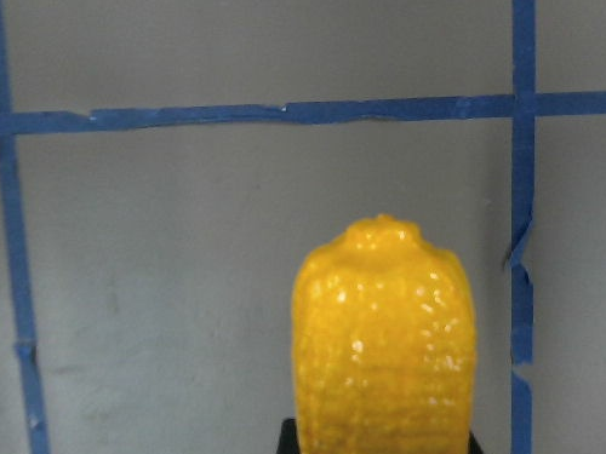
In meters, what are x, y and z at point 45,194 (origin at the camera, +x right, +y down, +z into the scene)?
(-0.120, -0.015, 0.269)

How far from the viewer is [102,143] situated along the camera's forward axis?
0.264 m

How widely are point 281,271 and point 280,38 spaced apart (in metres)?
0.104

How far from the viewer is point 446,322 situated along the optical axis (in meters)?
0.119

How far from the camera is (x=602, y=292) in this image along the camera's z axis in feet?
0.819

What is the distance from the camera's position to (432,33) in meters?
0.244

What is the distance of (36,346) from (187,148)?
4.83 inches

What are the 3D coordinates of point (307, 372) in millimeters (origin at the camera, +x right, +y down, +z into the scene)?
(1, 32, 124)

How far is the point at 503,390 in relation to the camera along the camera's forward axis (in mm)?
259

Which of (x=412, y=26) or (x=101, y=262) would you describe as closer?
(x=412, y=26)

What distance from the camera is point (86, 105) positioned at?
263mm

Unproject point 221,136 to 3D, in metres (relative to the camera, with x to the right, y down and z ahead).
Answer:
(-0.037, -0.041, 0.258)

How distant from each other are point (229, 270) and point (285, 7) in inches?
4.70

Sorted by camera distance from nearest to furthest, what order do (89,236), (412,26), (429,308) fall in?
1. (429,308)
2. (412,26)
3. (89,236)

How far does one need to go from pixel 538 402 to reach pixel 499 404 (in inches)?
0.72

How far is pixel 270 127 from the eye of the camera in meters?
0.255

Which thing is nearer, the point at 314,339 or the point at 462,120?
the point at 314,339

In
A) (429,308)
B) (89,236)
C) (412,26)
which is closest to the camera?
(429,308)

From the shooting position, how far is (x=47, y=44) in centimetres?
26.2

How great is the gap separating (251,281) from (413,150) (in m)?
0.095

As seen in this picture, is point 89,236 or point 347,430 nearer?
point 347,430

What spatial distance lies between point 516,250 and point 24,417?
0.251 meters

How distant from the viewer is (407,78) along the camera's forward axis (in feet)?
0.810
